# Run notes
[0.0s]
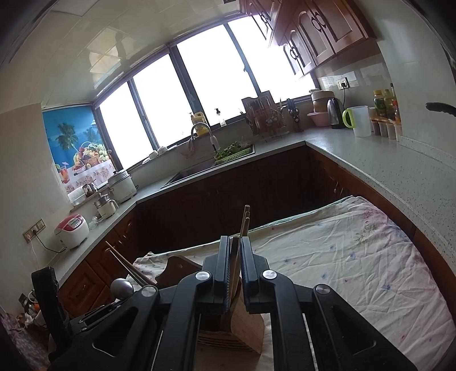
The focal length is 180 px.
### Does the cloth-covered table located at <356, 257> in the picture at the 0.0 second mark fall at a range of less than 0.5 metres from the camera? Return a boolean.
true

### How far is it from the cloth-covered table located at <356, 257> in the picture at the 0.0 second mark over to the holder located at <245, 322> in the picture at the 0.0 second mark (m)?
0.26 metres

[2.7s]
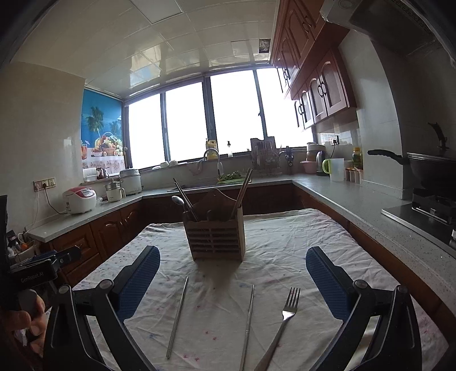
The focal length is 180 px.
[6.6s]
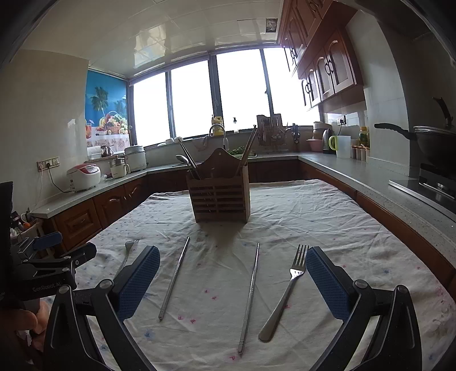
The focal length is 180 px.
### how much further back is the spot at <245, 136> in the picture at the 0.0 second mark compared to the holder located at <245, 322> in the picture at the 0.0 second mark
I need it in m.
1.39 metres

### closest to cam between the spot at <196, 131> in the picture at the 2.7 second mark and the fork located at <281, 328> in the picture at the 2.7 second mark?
the fork located at <281, 328> in the picture at the 2.7 second mark

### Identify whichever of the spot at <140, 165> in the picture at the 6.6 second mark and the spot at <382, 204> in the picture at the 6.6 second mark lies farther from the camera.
the spot at <140, 165> in the picture at the 6.6 second mark

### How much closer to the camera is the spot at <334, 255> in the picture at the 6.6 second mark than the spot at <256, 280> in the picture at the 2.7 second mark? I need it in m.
0.10 metres

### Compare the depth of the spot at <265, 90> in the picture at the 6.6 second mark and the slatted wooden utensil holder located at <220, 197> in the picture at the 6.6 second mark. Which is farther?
the spot at <265, 90> in the picture at the 6.6 second mark

